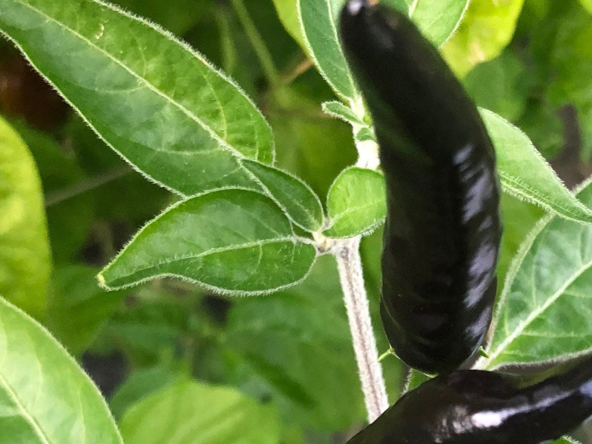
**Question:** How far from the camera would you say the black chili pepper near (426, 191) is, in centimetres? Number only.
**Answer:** 16.3

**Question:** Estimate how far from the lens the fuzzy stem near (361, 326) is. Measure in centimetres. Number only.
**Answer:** 22.7

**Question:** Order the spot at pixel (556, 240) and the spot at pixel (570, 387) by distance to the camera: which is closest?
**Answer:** spot at pixel (570, 387)

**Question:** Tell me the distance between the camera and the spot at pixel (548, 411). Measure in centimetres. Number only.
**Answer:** 16.7

